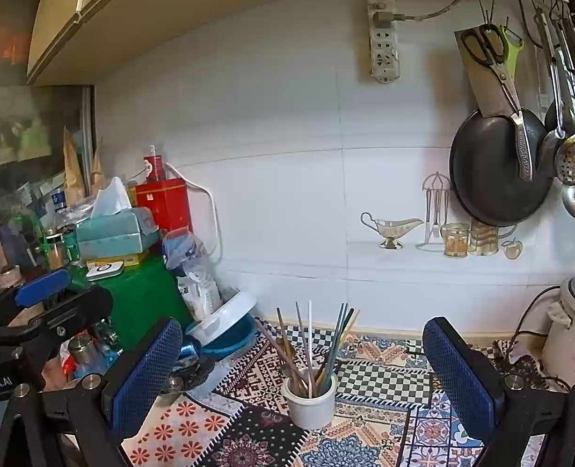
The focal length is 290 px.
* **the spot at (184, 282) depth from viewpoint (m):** 0.612
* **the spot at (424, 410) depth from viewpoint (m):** 0.425
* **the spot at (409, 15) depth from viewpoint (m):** 0.415
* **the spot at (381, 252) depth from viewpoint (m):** 0.596
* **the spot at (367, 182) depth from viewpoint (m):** 0.567
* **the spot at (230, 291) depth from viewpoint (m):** 0.675
